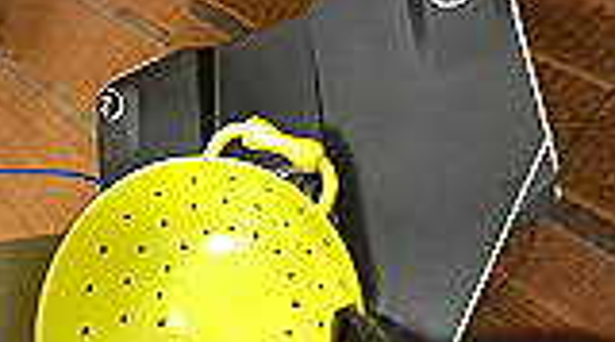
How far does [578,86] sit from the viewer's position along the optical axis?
1.860 feet

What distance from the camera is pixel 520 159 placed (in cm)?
34.7

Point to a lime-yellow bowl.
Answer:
(201, 267)

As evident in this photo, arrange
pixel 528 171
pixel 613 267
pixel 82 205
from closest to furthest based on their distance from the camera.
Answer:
1. pixel 528 171
2. pixel 613 267
3. pixel 82 205

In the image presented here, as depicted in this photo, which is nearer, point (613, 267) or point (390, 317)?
point (390, 317)

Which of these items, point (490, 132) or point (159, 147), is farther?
point (159, 147)

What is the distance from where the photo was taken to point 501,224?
34.5 centimetres

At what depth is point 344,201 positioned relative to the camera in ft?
1.332

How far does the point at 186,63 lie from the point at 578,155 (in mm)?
644

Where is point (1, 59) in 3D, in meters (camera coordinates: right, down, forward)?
(-1.069, -0.391, 1.208)

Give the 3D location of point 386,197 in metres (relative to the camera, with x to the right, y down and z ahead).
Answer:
(0.088, 0.030, 0.391)

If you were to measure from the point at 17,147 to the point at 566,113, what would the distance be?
1525 mm

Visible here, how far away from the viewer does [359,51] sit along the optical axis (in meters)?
0.427

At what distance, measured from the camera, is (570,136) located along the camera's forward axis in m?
0.575

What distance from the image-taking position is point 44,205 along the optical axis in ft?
3.539

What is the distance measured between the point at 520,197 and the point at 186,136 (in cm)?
44.8

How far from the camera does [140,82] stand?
0.587 metres

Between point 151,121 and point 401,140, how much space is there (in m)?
0.403
